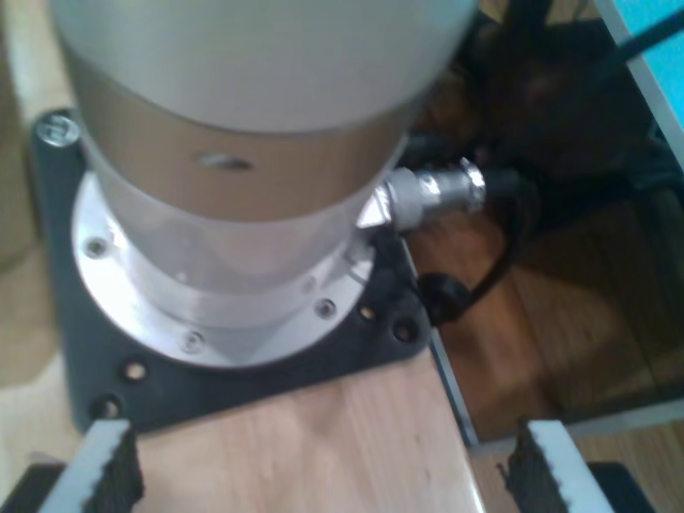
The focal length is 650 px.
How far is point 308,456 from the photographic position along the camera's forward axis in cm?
25.9

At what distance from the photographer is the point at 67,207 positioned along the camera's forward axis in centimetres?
26.9

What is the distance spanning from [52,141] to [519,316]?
3.147 feet

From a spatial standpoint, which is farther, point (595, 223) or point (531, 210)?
point (595, 223)

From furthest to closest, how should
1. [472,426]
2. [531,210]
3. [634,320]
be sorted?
1. [634,320]
2. [472,426]
3. [531,210]

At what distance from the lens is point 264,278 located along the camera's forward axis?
8.22 inches

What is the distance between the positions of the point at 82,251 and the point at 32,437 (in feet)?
0.233

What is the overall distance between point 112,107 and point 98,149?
0.095 feet

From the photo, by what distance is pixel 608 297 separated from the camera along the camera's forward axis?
1173 mm

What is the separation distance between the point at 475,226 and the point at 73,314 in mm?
988

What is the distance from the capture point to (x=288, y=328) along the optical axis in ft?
0.853

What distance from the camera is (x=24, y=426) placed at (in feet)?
0.796

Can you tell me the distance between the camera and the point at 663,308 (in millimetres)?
1190

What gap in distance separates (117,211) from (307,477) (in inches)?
5.11

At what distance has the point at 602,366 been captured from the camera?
3.696 feet

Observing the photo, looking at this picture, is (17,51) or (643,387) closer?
(17,51)

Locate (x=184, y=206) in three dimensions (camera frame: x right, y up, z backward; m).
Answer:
(-0.038, 0.013, -0.156)

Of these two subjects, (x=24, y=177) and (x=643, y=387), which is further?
(x=643, y=387)

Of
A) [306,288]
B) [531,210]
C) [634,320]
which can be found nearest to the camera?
[306,288]

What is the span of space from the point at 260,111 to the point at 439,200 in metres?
0.154

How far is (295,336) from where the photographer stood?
10.23 inches

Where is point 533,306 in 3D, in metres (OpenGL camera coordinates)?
(0.331, -0.078, -1.137)

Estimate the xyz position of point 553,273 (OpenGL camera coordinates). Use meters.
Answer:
(0.374, -0.020, -1.166)
